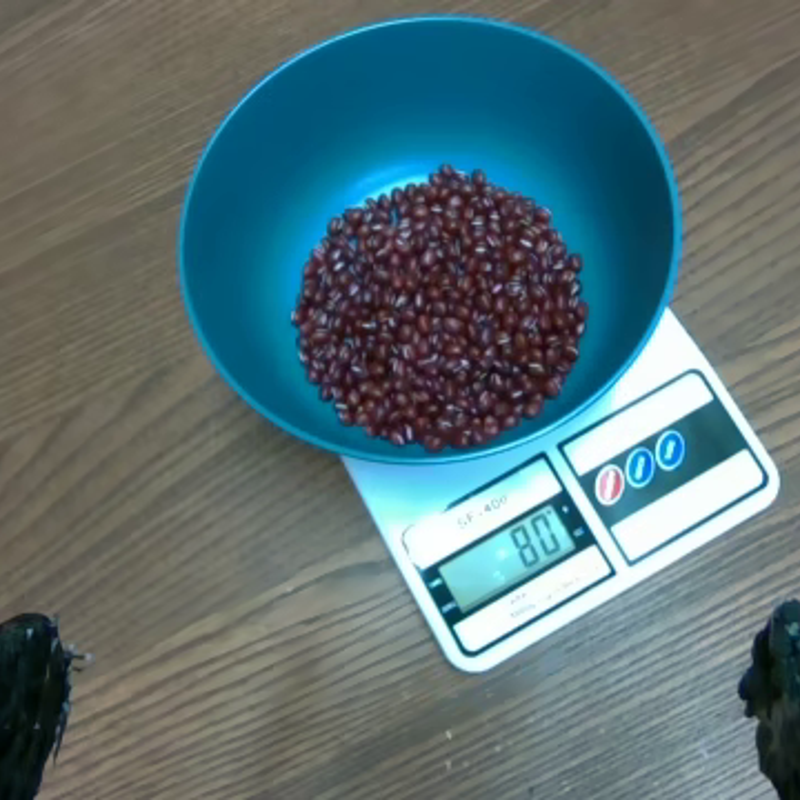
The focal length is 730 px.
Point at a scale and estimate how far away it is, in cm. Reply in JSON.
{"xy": [532, 530], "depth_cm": 28.8}
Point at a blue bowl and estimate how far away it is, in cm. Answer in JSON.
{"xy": [423, 92], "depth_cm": 28.7}
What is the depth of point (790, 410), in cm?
31.1
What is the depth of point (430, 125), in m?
0.299
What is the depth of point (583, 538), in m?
0.287
